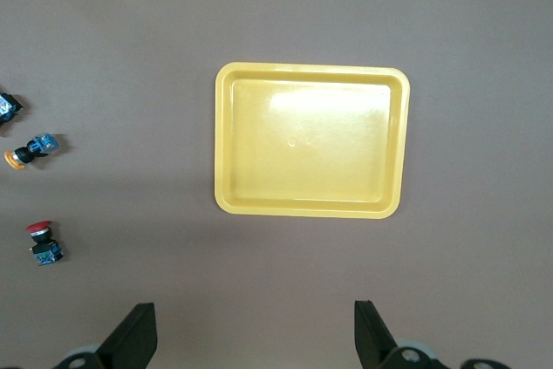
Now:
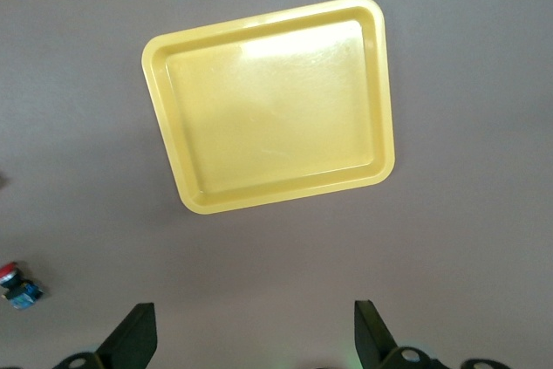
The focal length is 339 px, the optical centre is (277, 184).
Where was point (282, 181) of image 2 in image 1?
[301, 201]
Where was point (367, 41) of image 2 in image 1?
[393, 103]
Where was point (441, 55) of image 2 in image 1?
[449, 127]
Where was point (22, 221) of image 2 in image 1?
[69, 185]
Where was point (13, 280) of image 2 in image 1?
[43, 236]
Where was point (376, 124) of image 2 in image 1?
[389, 169]
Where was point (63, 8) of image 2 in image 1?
[166, 26]
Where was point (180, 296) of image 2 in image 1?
[185, 286]
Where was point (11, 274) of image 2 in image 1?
[44, 231]
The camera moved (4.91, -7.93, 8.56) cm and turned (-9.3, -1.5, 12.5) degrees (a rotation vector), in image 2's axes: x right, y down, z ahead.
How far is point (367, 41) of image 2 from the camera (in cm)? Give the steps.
In image 1: (393, 103)
Lens distortion: small
Corrected for the turn = (393, 103) rotated by (9.3, 1.5, -12.5) degrees = (382, 15)
Disparity in y = 15 − 41 = -26 px
Pixels from centre = 15 − 184 = -169 px
Depth = (focal length × move down − pixels from centre × move ahead) ÷ disparity = (339 × (-7.93) − (-169) × 8.56) ÷ (-26) = (-2688.27 − (-1446.64)) ÷ (-26) = -1241.63 ÷ (-26) = 47.8 cm
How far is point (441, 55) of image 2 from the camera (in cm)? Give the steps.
In image 1: (449, 127)
Lens distortion: small
Corrected for the turn = (449, 127) rotated by (9.3, 1.5, -12.5) degrees = (446, 27)
Disparity in y = 27 − 55 = -28 px
Pixels from centre = 27 − 184 = -157 px
Depth = (focal length × move down − pixels from centre × move ahead) ÷ disparity = (339 × (-7.93) − (-157) × 8.56) ÷ (-28) = (-2688.27 − (-1343.92)) ÷ (-28) = -1344.35 ÷ (-28) = 48.0 cm
